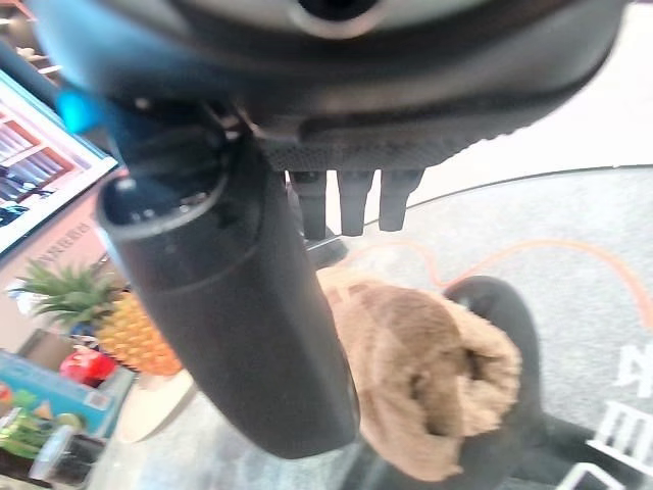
1. What distance is the point at x=264, y=202 from the camera at? A rough figure will do.
61 millimetres
2. Say whether the point at x=14, y=385 sits closer to the lens than the point at x=153, y=263 does. (yes/no)
no
3. How far apart, point to point, are the point at x=14, y=385 and the point at x=264, y=202? A rough figure will do.
620 millimetres
4. Checking: how far is the point at x=118, y=238 from my camera right now? A rough figure will do.
53 millimetres
5. Report the depth value at the point at x=101, y=430. A rough figure will do.
480 millimetres
6. If you stretched a string from the point at x=274, y=158 straight to the point at x=101, y=430, how long would it be? A rough figure will do.
614 millimetres
7. With the point at x=274, y=158 as zero, what's the depth of the point at x=50, y=447? A rough figure will do.
353 millimetres
